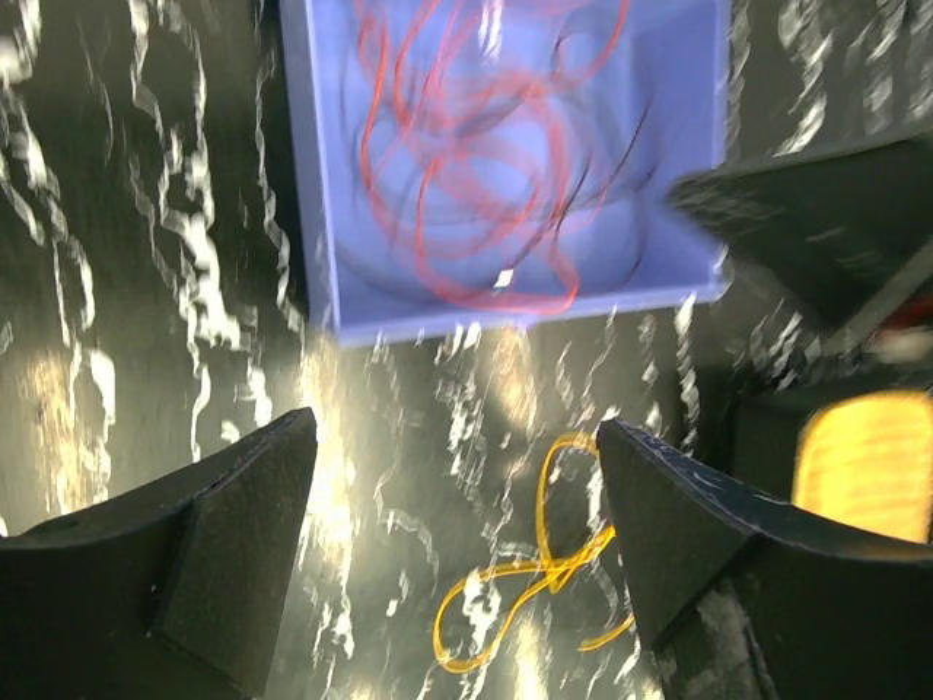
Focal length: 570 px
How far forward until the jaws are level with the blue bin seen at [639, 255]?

Approximately 21.6 centimetres

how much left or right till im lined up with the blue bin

Right by 11.5 centimetres

